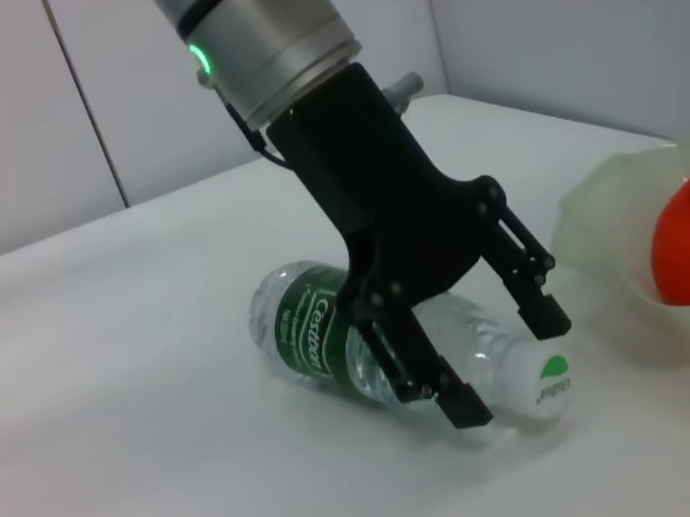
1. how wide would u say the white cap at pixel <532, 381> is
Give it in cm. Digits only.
3.1
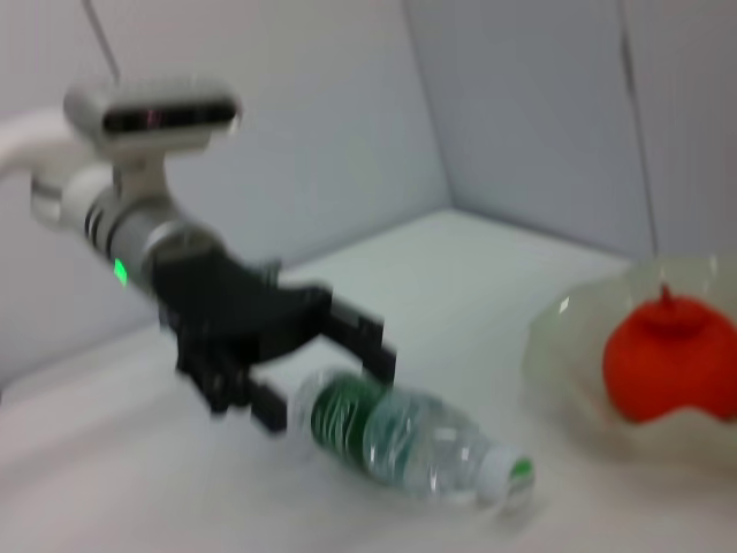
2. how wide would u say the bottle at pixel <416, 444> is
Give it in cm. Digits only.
5.7
